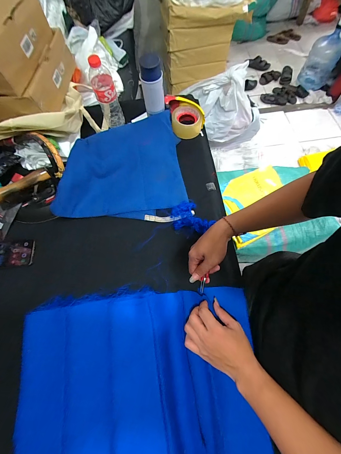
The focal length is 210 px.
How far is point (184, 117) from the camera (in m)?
0.679
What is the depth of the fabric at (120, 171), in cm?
64.1
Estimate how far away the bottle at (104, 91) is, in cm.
64.2
